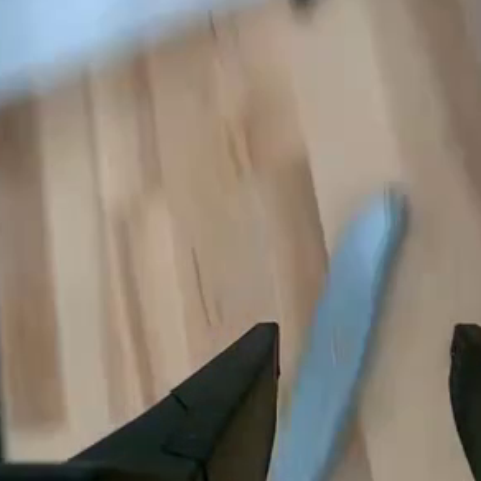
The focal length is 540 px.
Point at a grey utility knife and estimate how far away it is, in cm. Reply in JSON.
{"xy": [343, 328], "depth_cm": 25.7}
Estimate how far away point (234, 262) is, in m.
0.285
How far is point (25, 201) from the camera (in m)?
0.345
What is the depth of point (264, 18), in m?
0.298
